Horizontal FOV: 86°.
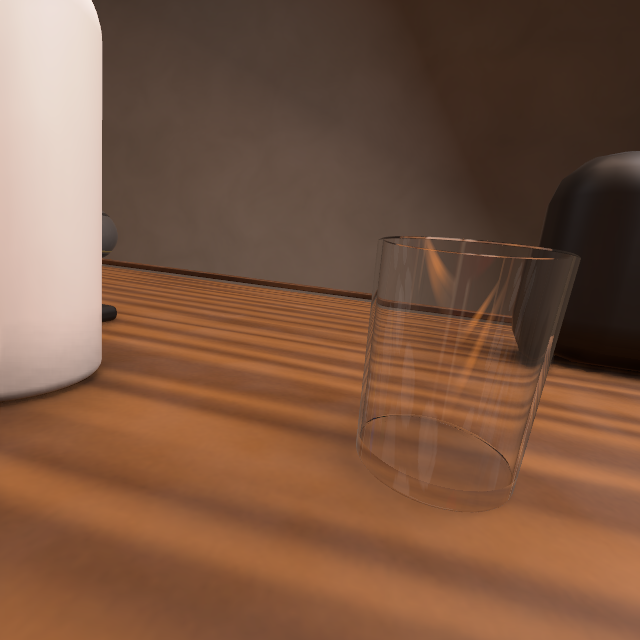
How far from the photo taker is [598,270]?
32.2cm

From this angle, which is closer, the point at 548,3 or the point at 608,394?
the point at 608,394

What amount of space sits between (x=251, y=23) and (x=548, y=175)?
83.35 inches

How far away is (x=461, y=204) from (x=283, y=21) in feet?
5.369

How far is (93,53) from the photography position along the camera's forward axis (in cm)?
16.0

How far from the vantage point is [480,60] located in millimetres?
2021

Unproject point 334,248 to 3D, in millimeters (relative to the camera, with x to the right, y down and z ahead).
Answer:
(100, -493, 2345)

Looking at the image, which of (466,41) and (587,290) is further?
(466,41)

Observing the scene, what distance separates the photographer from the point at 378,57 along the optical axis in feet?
6.940

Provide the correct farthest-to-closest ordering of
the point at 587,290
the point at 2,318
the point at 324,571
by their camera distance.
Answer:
the point at 587,290
the point at 2,318
the point at 324,571

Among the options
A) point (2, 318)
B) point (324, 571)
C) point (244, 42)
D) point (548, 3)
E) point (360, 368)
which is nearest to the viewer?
point (324, 571)

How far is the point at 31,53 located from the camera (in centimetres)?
13.5

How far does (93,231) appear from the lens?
0.175 metres

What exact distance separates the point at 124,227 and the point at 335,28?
2.005m

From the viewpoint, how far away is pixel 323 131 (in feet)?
7.349

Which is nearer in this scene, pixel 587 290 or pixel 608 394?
pixel 608 394

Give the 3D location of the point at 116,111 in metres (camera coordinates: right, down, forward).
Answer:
(-1.480, -1.517, 2.474)

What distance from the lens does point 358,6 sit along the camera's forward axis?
6.863 ft

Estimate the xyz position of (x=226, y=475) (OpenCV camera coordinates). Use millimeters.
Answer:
(-34, 56, 122)

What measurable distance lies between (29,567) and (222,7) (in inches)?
120.83

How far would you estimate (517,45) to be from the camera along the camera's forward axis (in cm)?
197.7

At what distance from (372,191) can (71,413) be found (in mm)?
2318

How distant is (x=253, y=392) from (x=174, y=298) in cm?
34.7
